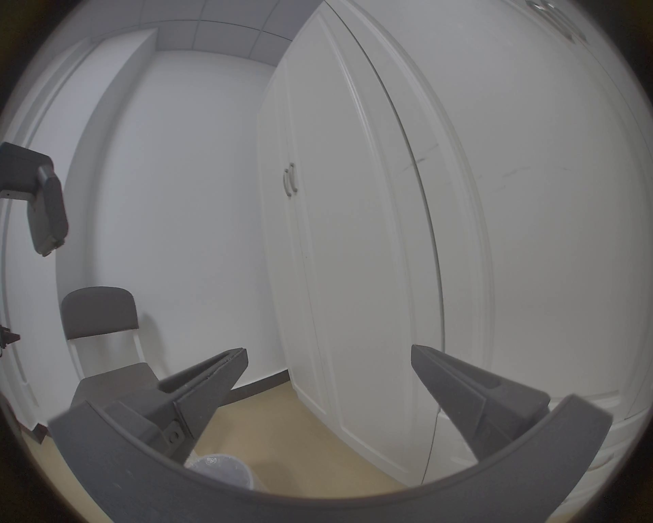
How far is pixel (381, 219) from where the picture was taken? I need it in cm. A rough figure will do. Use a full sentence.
Pixel (381, 219) sits 31 cm from the camera.
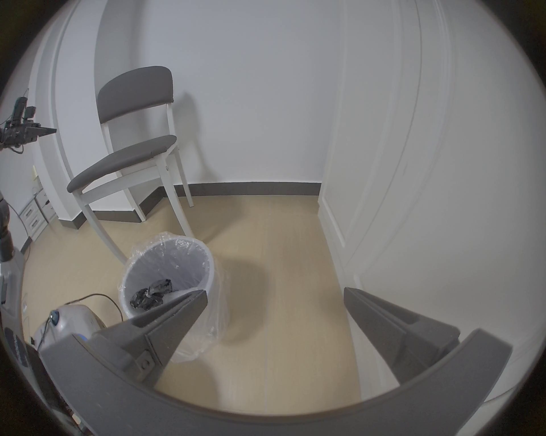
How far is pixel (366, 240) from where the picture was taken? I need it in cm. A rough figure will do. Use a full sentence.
Pixel (366, 240) sits 33 cm from the camera.
